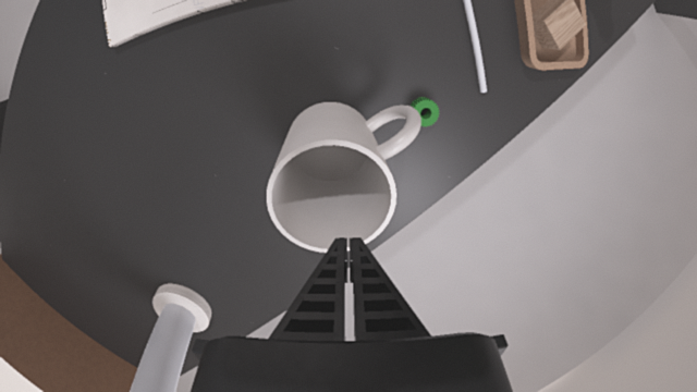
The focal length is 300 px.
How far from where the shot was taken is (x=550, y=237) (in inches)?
52.33

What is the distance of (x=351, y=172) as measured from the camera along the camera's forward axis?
0.914ft

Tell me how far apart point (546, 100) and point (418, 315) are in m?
1.496

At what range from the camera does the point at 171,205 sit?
0.287 metres

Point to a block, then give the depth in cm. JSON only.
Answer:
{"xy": [557, 23], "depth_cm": 18.5}

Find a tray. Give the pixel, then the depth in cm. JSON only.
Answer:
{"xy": [569, 52], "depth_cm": 22.4}

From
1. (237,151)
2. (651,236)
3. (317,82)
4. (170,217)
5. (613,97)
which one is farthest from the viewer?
(651,236)

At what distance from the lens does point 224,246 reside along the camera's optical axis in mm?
318

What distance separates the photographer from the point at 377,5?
0.209 m

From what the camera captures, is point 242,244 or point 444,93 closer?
point 444,93

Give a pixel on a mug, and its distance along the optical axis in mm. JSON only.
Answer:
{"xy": [337, 175], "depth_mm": 279}

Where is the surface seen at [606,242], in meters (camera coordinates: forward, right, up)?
(1.420, 1.713, -0.308)

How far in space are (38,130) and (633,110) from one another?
2.058 meters

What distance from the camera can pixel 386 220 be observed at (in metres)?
0.185

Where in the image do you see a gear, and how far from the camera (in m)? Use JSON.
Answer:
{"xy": [430, 111], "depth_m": 0.247}

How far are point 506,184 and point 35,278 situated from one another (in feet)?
5.137

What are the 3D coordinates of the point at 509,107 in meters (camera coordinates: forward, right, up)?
(0.257, 0.161, 0.089)

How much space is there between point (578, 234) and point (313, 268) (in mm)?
1718

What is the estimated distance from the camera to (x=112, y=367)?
0.437 metres

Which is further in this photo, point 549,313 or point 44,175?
point 549,313

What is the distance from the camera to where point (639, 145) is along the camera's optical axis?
108.0 centimetres
